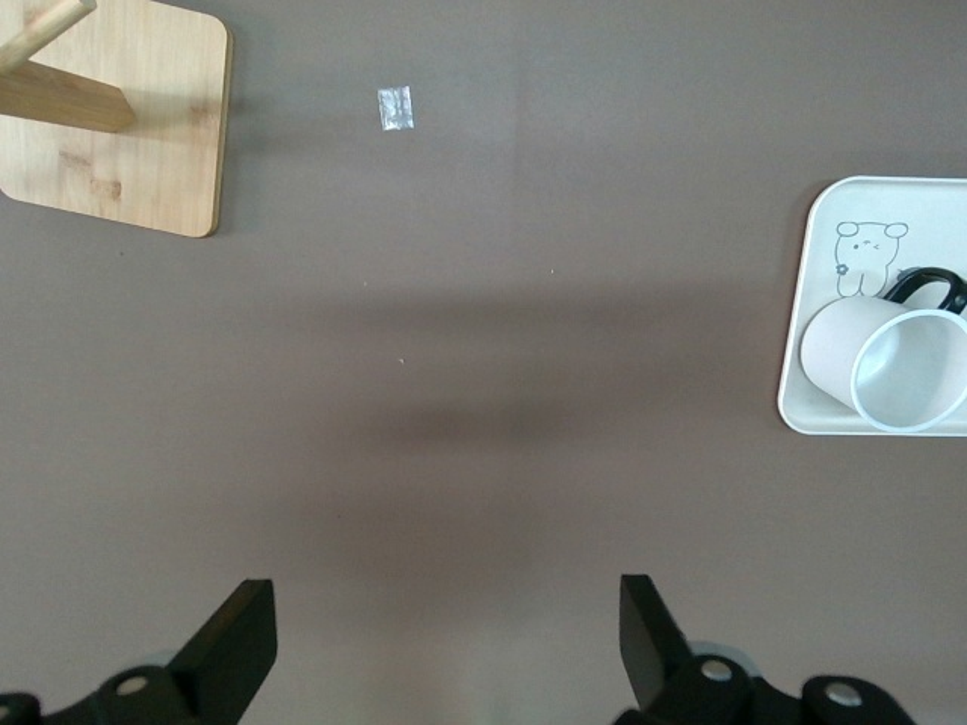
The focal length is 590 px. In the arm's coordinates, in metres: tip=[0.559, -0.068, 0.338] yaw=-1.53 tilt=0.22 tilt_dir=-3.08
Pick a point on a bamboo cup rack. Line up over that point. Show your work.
Bamboo cup rack: pixel (115, 97)
Going straight down, the gripper lands at: (473, 319)
Gap right in the image ≈ -0.253 m
Gap up in the image ≈ 0.174 m
Image right, in the arm's axes = (cos(yaw), sin(yaw)) = (cos(-1.53), sin(-1.53)) = (0.041, -0.999)
Image up, in the arm's axes = (-sin(yaw), cos(yaw)) = (0.999, 0.041)
Move = gap right × image right + gap up × image up = -0.253 × (0.041, -0.999) + 0.174 × (0.999, 0.041) = (0.163, 0.260) m
New position = tip + move = (0.559, -0.068) + (0.163, 0.260) = (0.722, 0.192) m
Length of the move = √(0.163² + 0.260²) = 0.307 m
Lined up before moving (within 0.02 m)? 0.307 ≥ 0.02, so no
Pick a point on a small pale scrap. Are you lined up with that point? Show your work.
Small pale scrap: pixel (395, 98)
Going straight down, the gripper lands at: (473, 319)
Gap right in the image ≈ -0.055 m
Gap up in the image ≈ 0.172 m
Image right, in the arm's axes = (cos(yaw), sin(yaw)) = (cos(-1.53), sin(-1.53)) = (0.041, -0.999)
Image up, in the arm's axes = (-sin(yaw), cos(yaw)) = (0.999, 0.041)
Move = gap right × image right + gap up × image up = -0.055 × (0.041, -0.999) + 0.172 × (0.999, 0.041) = (0.170, 0.062) m
New position = tip + move = (0.559, -0.068) + (0.170, 0.062) = (0.729, -0.006) m
Length of the move = √(0.170² + 0.062²) = 0.181 m
Lined up (within 0.02 m)? 0.181 ≥ 0.02, so no
